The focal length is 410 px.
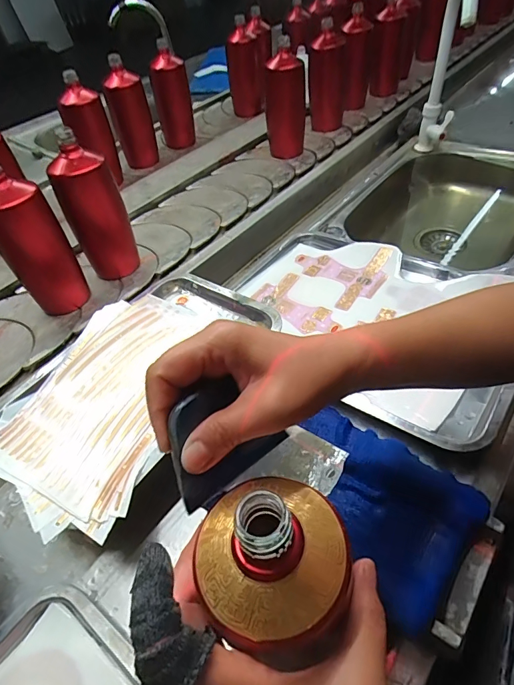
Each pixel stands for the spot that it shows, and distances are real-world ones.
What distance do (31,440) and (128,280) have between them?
0.995 feet

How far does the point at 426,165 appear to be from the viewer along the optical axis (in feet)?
2.976

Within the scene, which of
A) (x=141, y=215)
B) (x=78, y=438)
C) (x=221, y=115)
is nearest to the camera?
(x=78, y=438)

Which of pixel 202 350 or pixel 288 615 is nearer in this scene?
pixel 288 615

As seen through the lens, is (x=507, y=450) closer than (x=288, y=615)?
No

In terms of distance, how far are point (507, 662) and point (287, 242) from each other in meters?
0.568

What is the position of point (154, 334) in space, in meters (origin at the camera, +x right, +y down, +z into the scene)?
(-0.127, -0.010, 0.504)

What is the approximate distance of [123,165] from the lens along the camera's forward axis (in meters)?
0.936

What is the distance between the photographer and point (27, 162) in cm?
114.4

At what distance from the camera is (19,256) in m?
0.539

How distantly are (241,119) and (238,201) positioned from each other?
512mm

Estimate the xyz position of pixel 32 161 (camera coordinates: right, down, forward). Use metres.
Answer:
(-0.629, -0.506, 1.141)

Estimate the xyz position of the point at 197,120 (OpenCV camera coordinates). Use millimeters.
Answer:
(-169, -635, 1166)

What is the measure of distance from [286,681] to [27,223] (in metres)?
0.550

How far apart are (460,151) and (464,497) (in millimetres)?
834

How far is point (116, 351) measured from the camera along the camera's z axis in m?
0.488

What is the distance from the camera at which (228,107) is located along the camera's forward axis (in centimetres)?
119.1

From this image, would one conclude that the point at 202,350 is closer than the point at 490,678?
Yes

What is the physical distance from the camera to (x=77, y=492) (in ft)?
1.198

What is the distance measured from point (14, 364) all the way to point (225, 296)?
0.288 meters

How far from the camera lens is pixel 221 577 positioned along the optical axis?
0.626ft

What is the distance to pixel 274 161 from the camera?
0.908 m

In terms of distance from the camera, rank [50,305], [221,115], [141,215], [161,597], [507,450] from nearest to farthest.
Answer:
[161,597] < [507,450] < [50,305] < [141,215] < [221,115]
